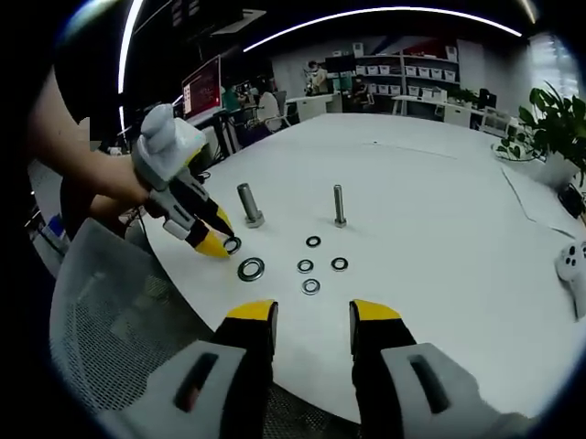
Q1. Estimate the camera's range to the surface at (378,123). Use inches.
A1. 29.9

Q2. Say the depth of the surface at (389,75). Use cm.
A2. 361.5

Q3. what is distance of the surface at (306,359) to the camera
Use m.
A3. 0.136

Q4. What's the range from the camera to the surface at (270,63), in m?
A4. 4.526

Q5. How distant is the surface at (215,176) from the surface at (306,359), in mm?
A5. 540

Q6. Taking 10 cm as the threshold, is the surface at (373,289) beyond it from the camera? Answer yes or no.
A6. Yes

